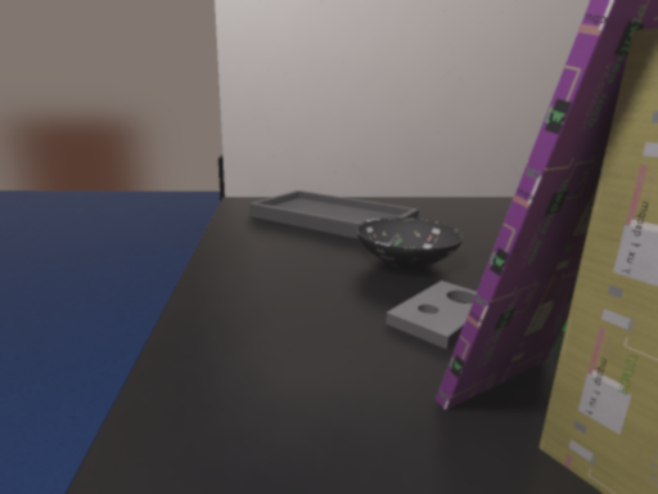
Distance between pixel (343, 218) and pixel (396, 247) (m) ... 0.184
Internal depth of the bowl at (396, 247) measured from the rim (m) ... 0.026
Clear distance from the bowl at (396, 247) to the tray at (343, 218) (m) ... 0.014
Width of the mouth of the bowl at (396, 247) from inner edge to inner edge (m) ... 0.095
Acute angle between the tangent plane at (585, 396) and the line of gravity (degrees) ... 0
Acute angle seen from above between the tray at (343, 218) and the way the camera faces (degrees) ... 58
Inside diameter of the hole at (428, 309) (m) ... 0.015
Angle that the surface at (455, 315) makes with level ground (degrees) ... 0
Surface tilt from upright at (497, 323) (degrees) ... 13
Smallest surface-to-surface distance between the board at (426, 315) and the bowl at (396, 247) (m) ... 0.025
